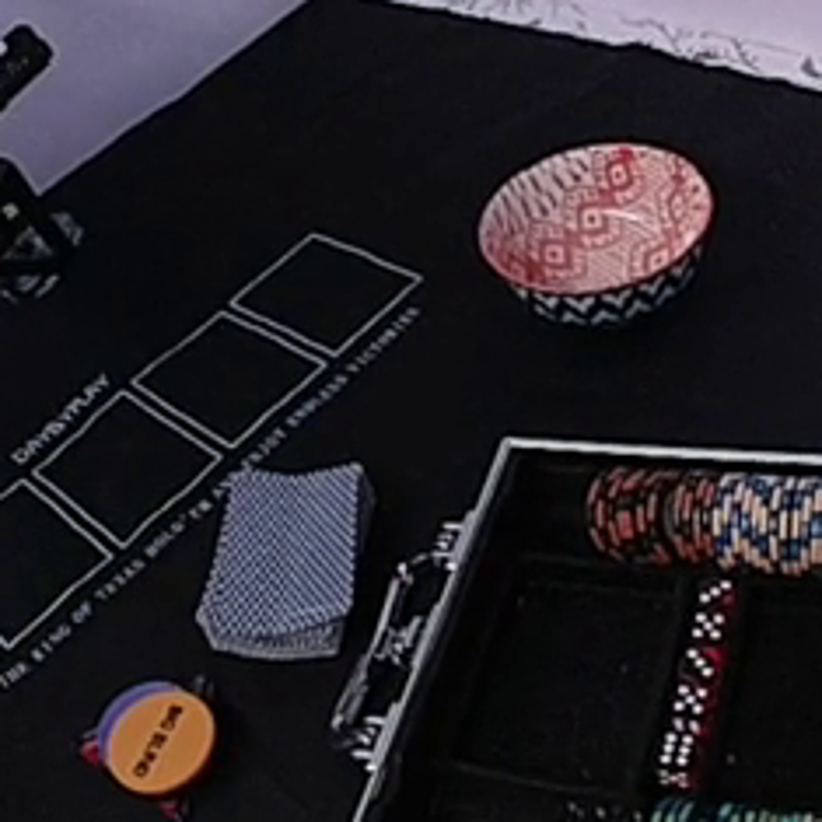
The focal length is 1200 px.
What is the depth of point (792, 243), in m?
0.599
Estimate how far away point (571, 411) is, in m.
0.560
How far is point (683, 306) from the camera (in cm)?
58.8
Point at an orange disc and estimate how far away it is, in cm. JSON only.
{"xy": [159, 750], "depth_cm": 45.7}
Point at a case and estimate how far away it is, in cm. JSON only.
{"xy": [508, 690], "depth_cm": 44.4}
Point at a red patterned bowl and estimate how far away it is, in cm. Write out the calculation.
Position in the image: (596, 232)
Edges: (480, 234), (704, 234)
Span in pixels = 704 - 480 = 224 px
Actual span ~ 11.4 cm
Distance from the camera = focal length * actual span / span in pixels = 1200 * 11.4 / 224 = 61.1 cm
